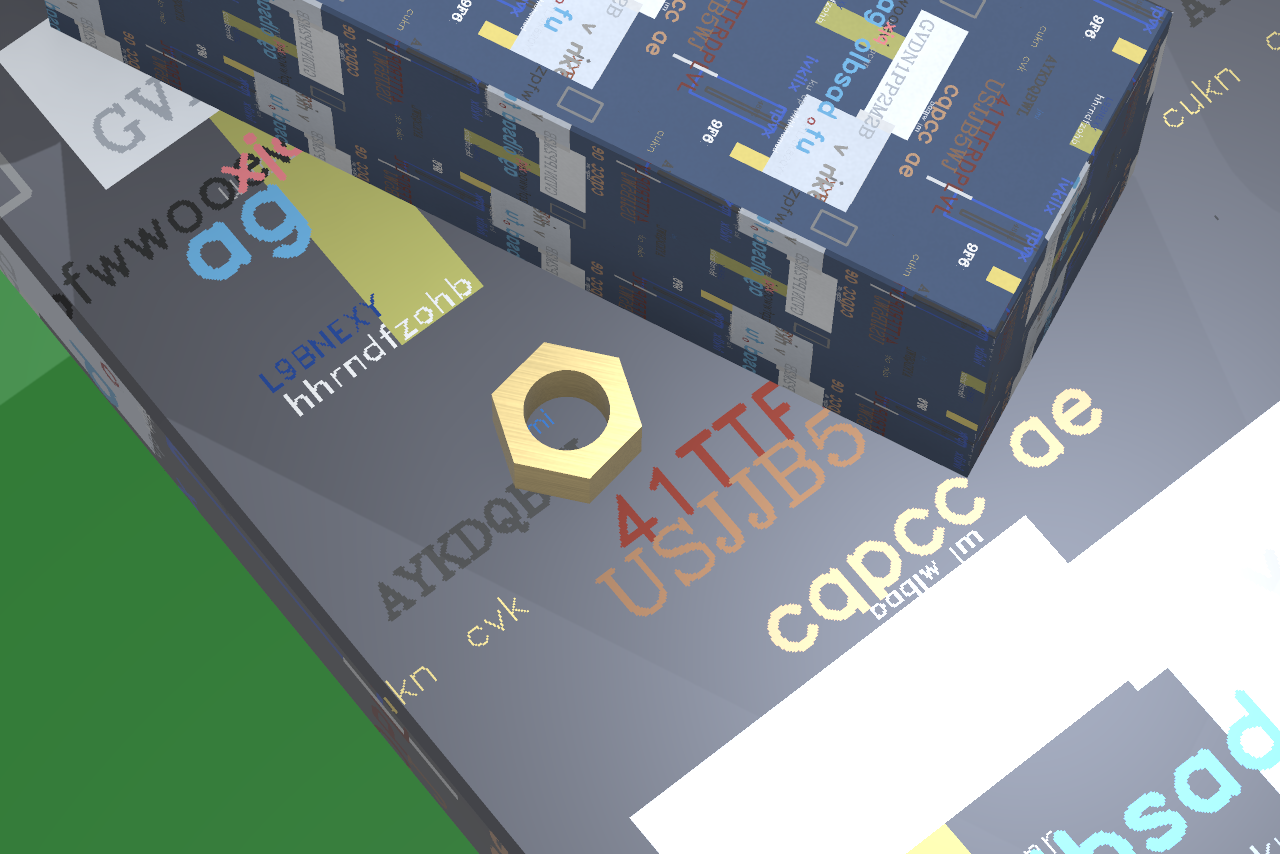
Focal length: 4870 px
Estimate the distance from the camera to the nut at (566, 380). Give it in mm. 942 mm
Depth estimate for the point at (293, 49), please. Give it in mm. 925 mm
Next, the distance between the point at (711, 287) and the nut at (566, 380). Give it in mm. 37 mm
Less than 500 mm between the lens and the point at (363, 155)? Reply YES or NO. NO
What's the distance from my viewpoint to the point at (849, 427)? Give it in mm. 948 mm
